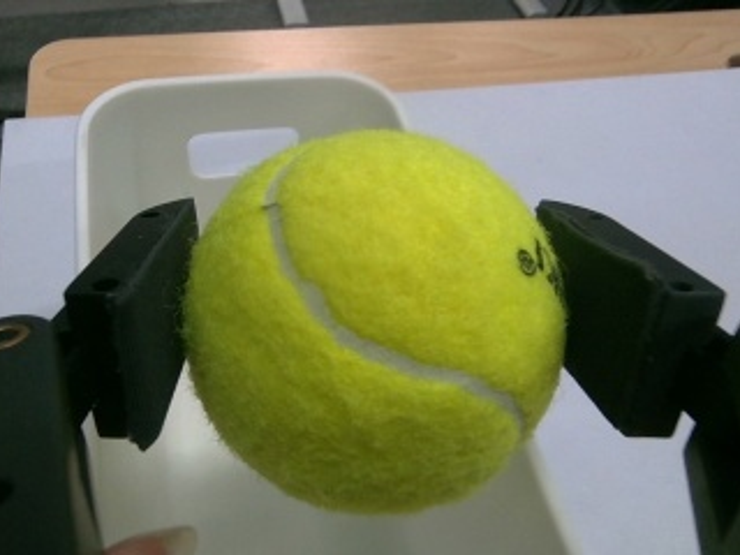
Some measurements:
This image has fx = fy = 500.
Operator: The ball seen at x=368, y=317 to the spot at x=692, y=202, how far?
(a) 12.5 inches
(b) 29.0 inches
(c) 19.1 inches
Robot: (a) 12.5 inches
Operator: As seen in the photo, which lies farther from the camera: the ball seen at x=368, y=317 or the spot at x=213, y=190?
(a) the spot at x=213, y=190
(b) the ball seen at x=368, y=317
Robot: (a) the spot at x=213, y=190
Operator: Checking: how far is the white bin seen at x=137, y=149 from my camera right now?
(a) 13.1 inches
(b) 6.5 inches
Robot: (b) 6.5 inches
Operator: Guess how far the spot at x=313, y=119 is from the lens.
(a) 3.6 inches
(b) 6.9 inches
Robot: (b) 6.9 inches
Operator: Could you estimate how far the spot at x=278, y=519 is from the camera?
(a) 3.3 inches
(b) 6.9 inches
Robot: (b) 6.9 inches
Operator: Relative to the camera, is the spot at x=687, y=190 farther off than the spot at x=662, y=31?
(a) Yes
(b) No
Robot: (b) No
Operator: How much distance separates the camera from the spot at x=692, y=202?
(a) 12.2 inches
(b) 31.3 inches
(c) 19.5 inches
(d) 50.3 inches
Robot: (a) 12.2 inches
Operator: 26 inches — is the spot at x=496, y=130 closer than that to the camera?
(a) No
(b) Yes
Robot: (b) Yes
